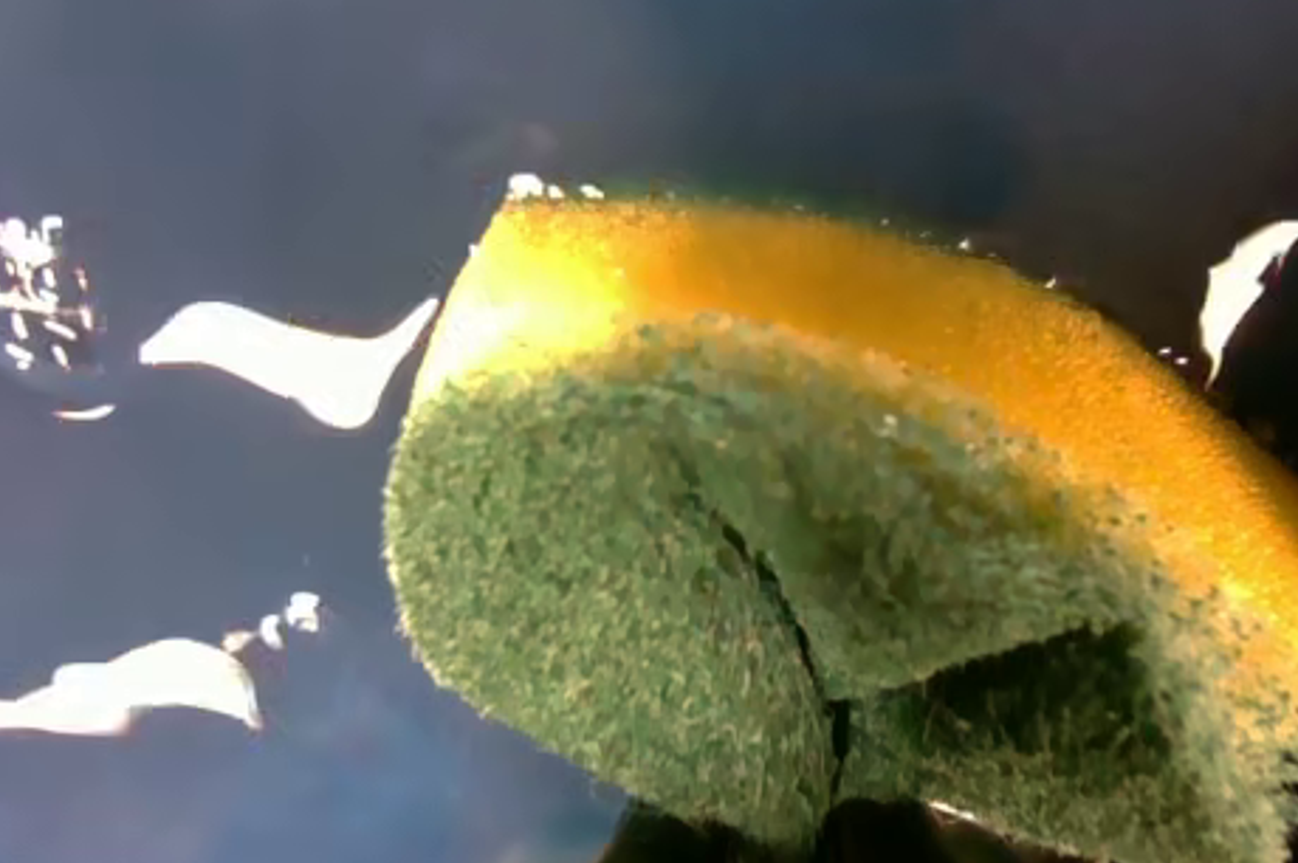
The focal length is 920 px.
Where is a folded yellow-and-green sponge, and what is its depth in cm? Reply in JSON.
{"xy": [867, 548], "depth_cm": 6.5}
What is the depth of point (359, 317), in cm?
8.1
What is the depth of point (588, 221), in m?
0.065
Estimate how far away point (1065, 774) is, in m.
0.074
